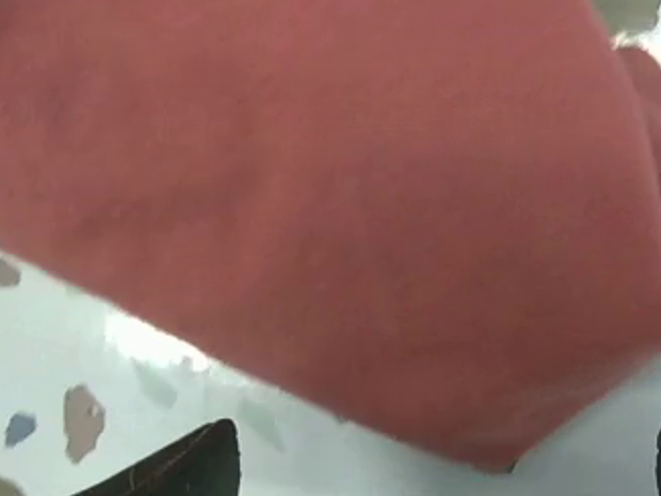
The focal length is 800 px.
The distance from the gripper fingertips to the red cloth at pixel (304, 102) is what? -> 6.7 cm
